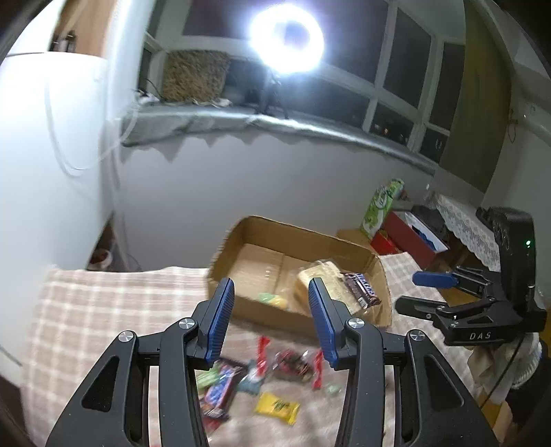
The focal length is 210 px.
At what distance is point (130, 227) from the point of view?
67.1 cm

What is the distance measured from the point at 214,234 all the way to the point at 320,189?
1.476ft

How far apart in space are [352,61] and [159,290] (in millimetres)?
1799

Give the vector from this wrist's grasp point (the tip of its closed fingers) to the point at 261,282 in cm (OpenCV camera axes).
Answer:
(-1.5, 5.2, 20.4)

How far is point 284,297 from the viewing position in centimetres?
31.7

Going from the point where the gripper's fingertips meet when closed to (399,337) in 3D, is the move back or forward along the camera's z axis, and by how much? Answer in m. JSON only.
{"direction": "back", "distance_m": 0.065}

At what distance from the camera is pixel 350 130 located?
112.8 cm

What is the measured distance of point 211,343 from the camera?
0.230ft

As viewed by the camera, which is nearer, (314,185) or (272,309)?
(272,309)

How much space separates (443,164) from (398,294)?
3.379 feet

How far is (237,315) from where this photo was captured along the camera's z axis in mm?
271

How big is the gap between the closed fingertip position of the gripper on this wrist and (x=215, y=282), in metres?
0.134

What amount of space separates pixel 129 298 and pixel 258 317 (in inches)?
7.69

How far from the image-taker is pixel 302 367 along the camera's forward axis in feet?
0.684

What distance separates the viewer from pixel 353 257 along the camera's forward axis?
1.234 ft

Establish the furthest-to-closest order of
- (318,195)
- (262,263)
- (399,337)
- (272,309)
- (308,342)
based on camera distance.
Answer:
1. (318,195)
2. (262,263)
3. (308,342)
4. (272,309)
5. (399,337)

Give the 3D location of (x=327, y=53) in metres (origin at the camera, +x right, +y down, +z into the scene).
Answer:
(0.396, -1.246, 1.089)

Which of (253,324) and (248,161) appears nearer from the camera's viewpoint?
(253,324)

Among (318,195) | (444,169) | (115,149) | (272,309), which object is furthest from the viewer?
(444,169)

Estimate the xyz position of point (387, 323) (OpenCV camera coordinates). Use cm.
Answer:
(15.8, 12.9, 23.6)

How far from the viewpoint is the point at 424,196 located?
3.504 ft

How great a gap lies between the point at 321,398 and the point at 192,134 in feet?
2.263

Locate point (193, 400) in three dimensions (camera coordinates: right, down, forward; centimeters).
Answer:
(-2.3, 5.0, 4.3)

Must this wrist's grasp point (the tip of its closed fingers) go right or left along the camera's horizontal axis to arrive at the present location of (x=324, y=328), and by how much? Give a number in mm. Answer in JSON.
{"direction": "right", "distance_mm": 22}

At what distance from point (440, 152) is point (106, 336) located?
2.700m

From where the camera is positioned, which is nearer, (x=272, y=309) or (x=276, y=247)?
(x=272, y=309)

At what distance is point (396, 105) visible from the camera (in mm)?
1423
